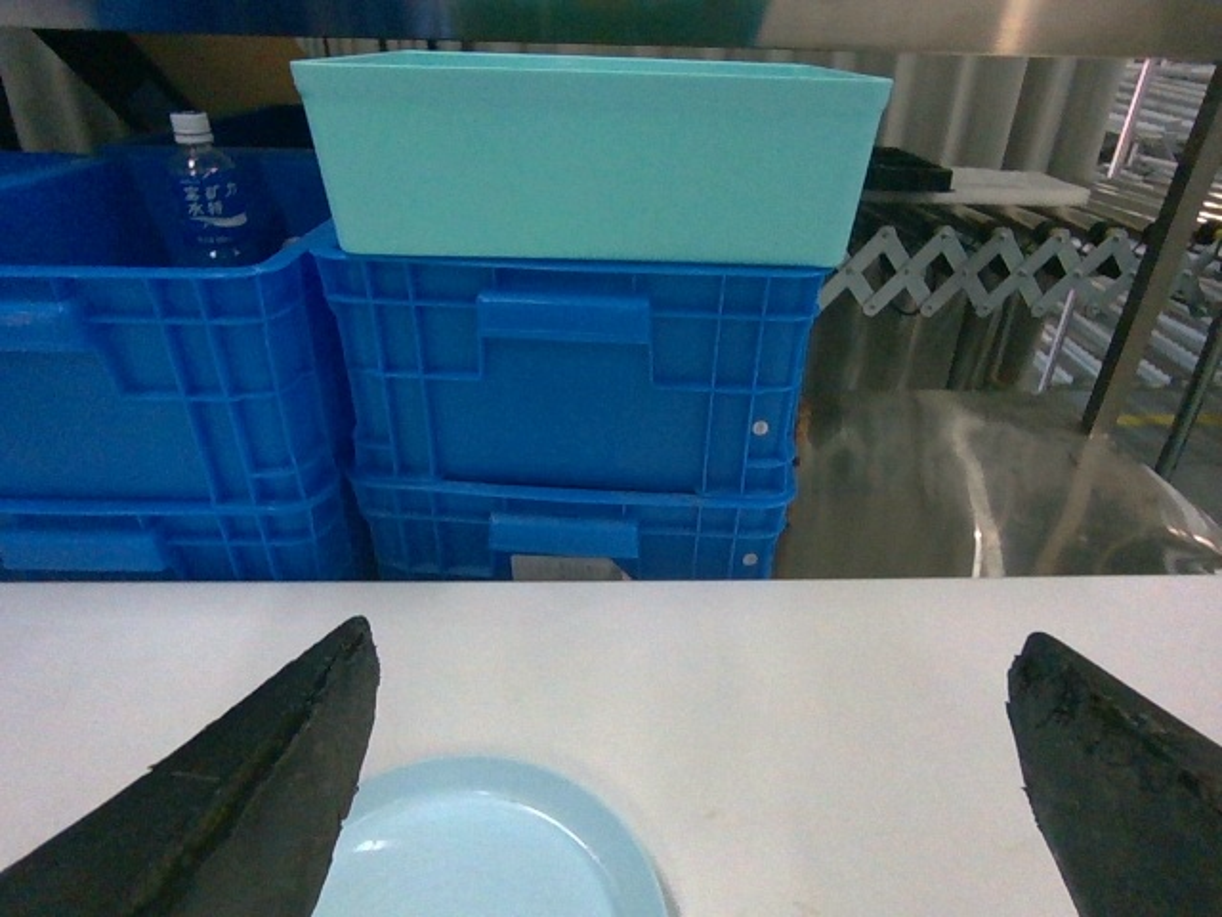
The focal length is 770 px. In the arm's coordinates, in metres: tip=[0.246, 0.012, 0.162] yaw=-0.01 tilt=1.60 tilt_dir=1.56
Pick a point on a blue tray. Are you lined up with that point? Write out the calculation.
Blue tray: at (485, 845)
Going straight down, the gripper lands: below the image
Error right in the image ≈ -0.069 m
Error up in the image ≈ 0.149 m
Image right, in the arm's axes = (cos(yaw), sin(yaw)) = (cos(-0.01), sin(-0.01)) = (1.000, -0.010)
Image up, in the arm's axes = (-sin(yaw), cos(yaw)) = (0.010, 1.000)
Move = error right * image right + error up * image up = -0.069 * (1.000, -0.010) + 0.149 * (0.010, 1.000) = (-0.068, 0.150) m
New position = tip + move = (0.246, 0.012) + (-0.068, 0.150) = (0.178, 0.162) m
Length of the move = sqrt((-0.068)^2 + 0.150^2) = 0.165 m
Lined up (within 0.02 m)? 0.165 >= 0.02, so no
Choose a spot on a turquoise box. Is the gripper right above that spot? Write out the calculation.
Turquoise box: at (583, 155)
Going straight down, the gripper lands: below the image
Error right in the image ≈ -0.035 m
Error up in the image ≈ 0.369 m
Image right, in the arm's axes = (cos(yaw), sin(yaw)) = (cos(-0.01), sin(-0.01)) = (1.000, -0.010)
Image up, in the arm's axes = (-sin(yaw), cos(yaw)) = (0.010, 1.000)
Move = error right * image right + error up * image up = -0.035 * (1.000, -0.010) + 0.369 * (0.010, 1.000) = (-0.031, 0.369) m
New position = tip + move = (0.246, 0.012) + (-0.031, 0.369) = (0.215, 0.381) m
Length of the move = sqrt((-0.031)^2 + 0.369^2) = 0.370 m
Lined up (within 0.02 m)? 0.370 >= 0.02, so no
